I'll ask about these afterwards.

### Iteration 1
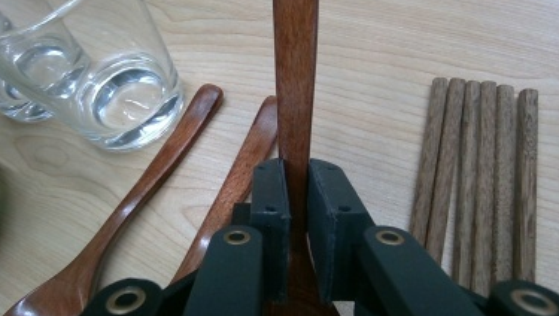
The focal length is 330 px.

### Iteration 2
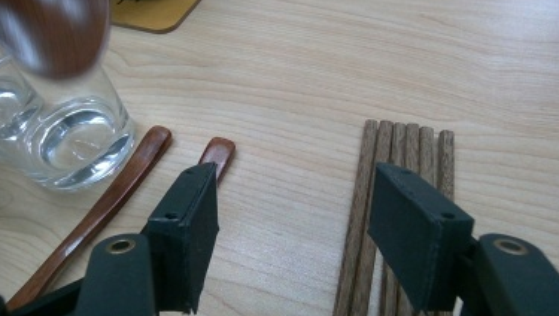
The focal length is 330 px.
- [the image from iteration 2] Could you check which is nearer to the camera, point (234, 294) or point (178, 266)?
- point (178, 266)
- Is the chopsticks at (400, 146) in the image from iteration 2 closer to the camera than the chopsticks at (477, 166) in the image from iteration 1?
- no
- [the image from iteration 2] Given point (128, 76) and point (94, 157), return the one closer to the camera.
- point (94, 157)
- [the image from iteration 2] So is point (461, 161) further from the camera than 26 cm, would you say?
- no
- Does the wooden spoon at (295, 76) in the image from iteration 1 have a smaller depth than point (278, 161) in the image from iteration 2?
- yes
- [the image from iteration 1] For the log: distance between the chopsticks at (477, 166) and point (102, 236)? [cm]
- 17.3 cm
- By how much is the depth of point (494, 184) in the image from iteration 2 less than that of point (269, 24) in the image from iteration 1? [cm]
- 4.8 cm
